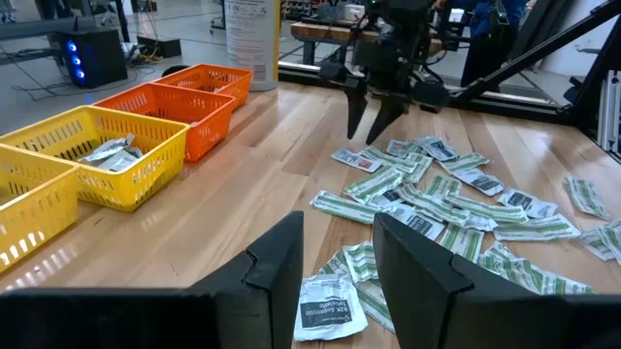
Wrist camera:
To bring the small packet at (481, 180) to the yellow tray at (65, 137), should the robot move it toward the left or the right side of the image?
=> left
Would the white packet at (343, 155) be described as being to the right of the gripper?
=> yes
